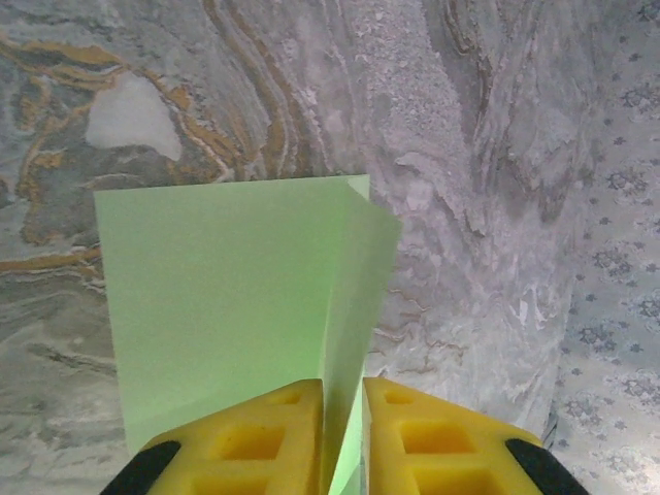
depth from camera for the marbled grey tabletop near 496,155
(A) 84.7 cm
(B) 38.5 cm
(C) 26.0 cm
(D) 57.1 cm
(C) 26.0 cm
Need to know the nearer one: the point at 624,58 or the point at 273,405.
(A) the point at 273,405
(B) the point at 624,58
(A) the point at 273,405
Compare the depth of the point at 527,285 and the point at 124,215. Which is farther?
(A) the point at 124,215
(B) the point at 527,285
(B) the point at 527,285
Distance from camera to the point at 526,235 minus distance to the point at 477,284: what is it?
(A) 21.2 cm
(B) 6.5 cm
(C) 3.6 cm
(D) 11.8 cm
(B) 6.5 cm
